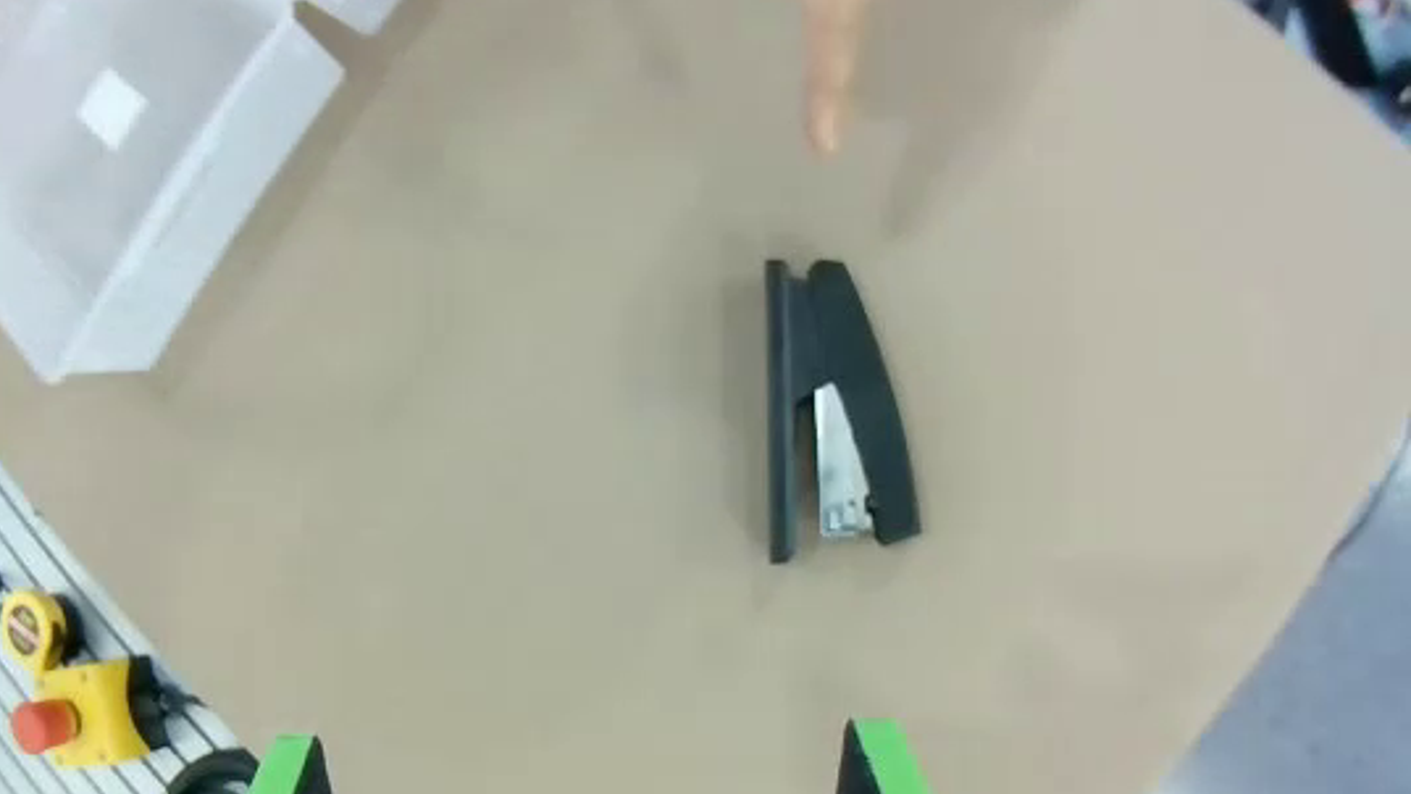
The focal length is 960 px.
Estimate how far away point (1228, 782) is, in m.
1.108
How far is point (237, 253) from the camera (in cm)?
46.9
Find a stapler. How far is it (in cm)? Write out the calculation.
Location: (823, 353)
Edge pixels: (839, 265), (844, 538)
Apparent size = √((844 − 839)² + (538 − 265)²) = 273 px
True size ≈ 10.7 cm
Depth = focal length × true size / apparent size = 960 × 10.7 / 273 = 37.6 cm
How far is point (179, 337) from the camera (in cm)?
48.0
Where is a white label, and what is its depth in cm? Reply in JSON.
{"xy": [111, 106], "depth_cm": 49.6}
